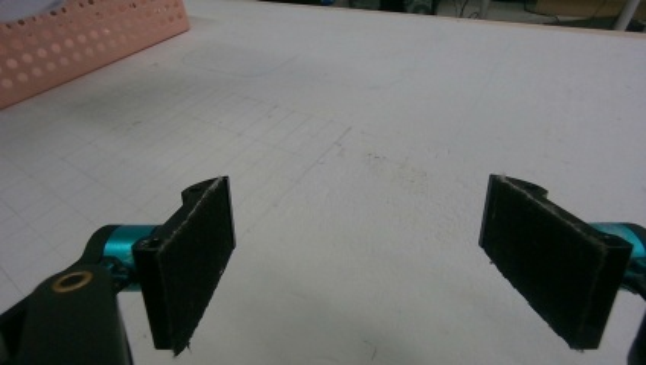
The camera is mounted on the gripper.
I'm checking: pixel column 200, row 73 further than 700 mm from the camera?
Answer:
no
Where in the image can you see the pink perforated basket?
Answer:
column 83, row 35
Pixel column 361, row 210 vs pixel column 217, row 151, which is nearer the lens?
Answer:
pixel column 361, row 210
